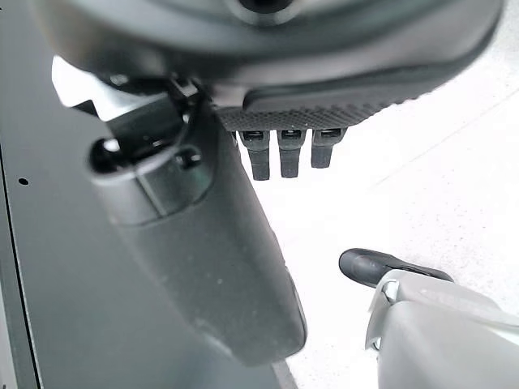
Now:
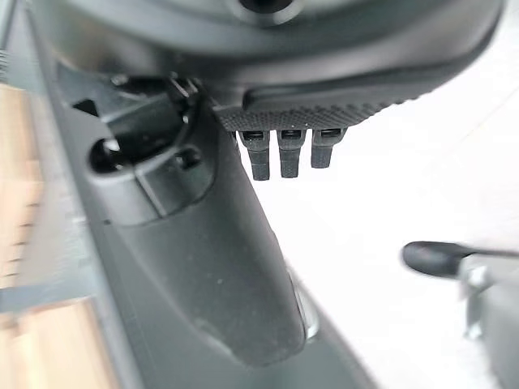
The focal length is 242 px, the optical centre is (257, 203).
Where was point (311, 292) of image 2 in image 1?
hidden
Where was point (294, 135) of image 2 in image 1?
on the gripper
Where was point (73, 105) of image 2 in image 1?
on the gripper
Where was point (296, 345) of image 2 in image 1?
on the gripper
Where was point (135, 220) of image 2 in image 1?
on the gripper
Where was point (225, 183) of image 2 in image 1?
on the gripper
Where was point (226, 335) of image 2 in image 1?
on the gripper
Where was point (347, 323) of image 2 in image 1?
hidden
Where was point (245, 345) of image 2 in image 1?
on the gripper
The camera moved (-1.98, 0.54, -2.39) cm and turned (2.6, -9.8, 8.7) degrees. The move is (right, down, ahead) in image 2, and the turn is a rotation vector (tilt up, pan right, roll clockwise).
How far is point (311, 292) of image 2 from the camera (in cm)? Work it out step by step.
Same point in image 1: hidden, so can't triangulate
Depth ≈ 60.1 cm
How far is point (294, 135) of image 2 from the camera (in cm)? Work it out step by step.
Same point in image 1: it moves with the camera, so can't triangulate
Depth ≈ 12.9 cm
